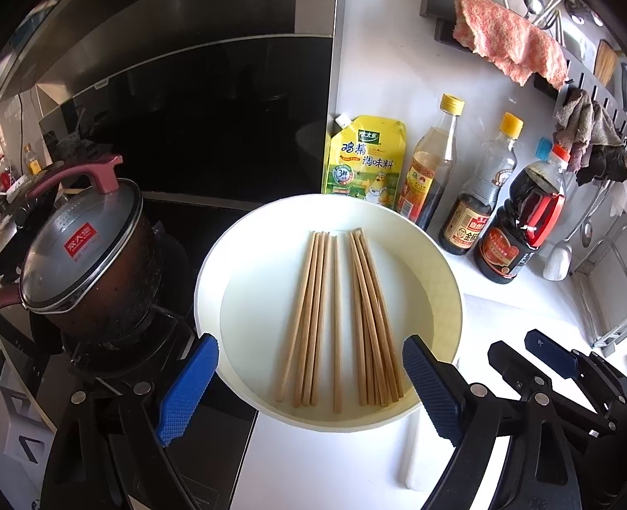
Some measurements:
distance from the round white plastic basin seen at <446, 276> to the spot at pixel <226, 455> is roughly 32.2 centimetres
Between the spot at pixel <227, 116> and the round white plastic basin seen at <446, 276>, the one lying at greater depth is the spot at pixel <227, 116>.
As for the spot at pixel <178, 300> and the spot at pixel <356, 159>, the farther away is the spot at pixel <356, 159>.
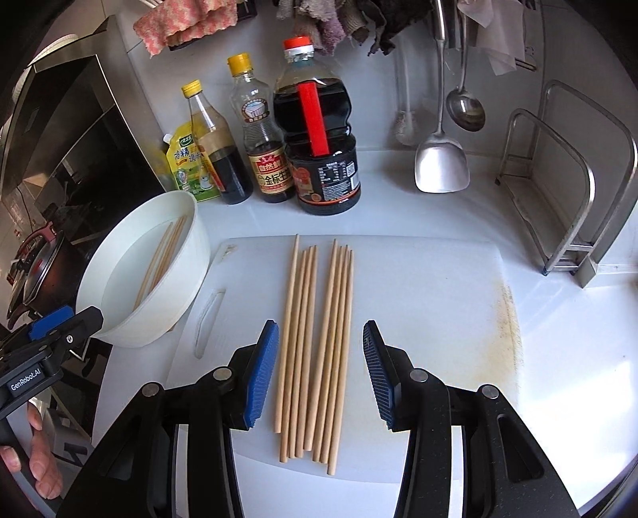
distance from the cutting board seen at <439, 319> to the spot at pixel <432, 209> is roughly 18.8 centimetres
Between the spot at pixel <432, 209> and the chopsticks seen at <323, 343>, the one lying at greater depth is the spot at pixel <432, 209>.
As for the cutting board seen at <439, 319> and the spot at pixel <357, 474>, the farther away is the cutting board seen at <439, 319>.
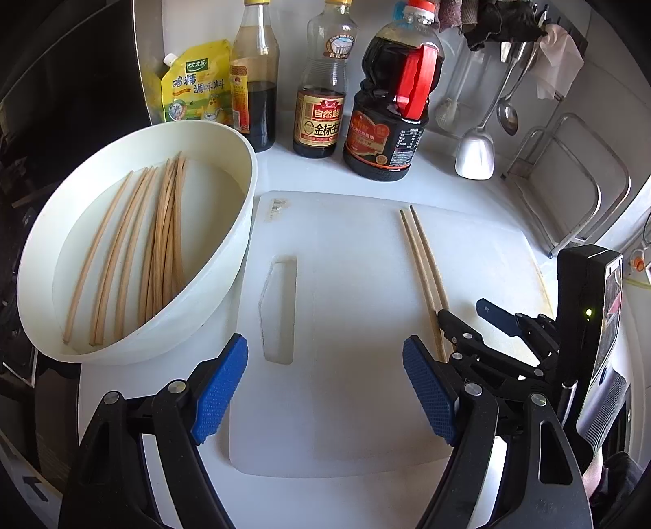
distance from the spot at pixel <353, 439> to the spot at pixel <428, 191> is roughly 32.7 centimetres
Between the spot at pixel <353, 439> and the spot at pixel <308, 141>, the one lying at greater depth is the spot at pixel <308, 141>.
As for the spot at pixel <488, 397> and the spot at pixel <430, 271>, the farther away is the spot at pixel <430, 271>.
